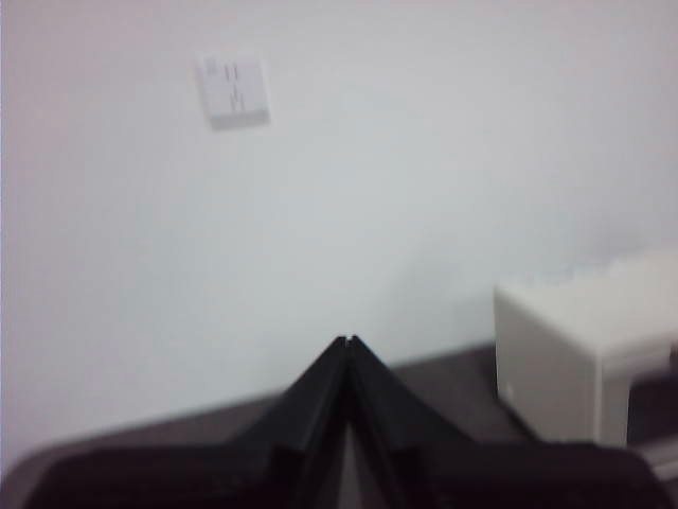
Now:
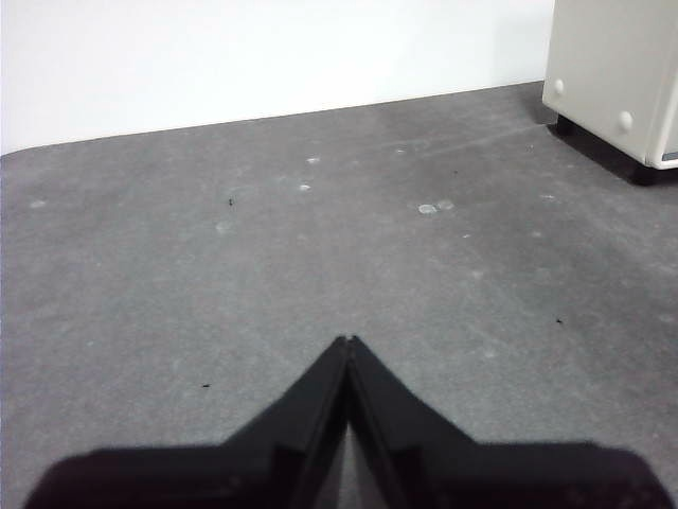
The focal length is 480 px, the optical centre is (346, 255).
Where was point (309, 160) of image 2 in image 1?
hidden
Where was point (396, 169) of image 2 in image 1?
hidden
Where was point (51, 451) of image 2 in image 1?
out of view
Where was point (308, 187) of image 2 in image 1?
out of view
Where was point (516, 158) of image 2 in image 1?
hidden
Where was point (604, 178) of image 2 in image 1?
hidden
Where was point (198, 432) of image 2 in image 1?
out of view
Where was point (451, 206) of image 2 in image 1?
out of view
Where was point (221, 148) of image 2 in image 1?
hidden
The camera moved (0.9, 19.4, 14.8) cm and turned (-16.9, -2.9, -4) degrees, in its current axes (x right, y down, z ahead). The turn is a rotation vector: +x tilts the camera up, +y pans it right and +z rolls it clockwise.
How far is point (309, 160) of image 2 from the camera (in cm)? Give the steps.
Same point in image 1: hidden, so can't triangulate
Depth ~ 55.4 cm
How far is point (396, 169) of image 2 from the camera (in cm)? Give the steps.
Same point in image 1: hidden, so can't triangulate
Depth ~ 51.4 cm
